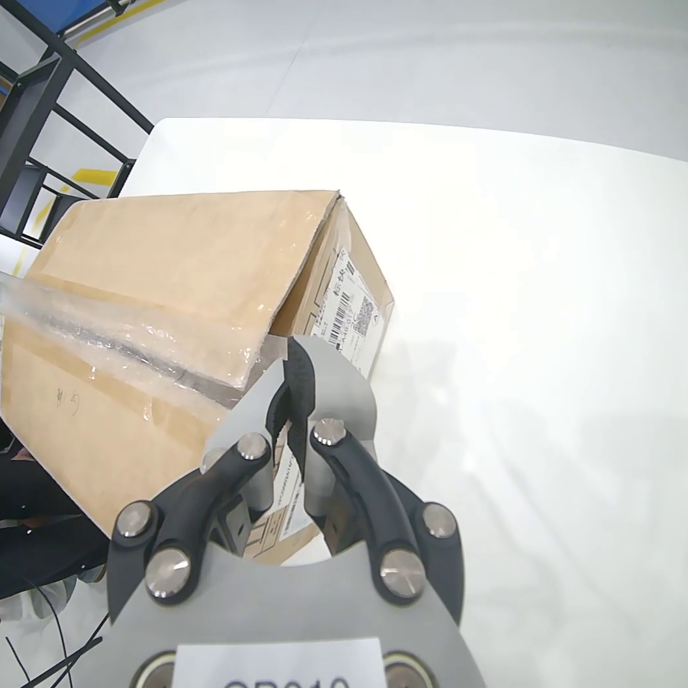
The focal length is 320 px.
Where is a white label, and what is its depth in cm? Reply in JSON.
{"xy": [333, 662], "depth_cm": 4.5}
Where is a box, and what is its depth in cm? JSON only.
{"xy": [285, 264], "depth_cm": 15.5}
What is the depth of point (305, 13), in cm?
134.6
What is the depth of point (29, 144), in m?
0.56
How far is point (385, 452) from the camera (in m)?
0.28
